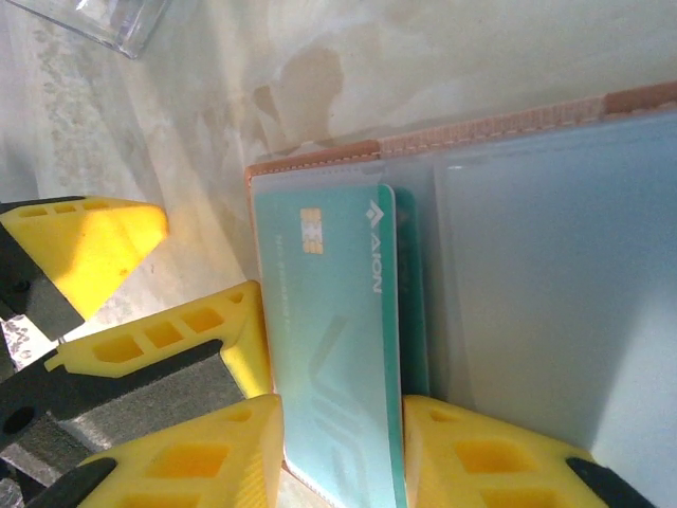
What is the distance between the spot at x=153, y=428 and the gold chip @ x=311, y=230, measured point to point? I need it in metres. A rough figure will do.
0.06 m
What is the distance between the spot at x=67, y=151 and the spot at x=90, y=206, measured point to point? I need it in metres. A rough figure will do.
0.20 m
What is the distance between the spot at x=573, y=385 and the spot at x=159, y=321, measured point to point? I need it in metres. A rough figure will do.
0.10 m
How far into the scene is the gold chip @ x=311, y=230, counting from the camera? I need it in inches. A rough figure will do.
4 in
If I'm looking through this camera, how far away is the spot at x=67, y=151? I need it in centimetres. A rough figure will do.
34 cm
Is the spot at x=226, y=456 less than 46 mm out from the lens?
no
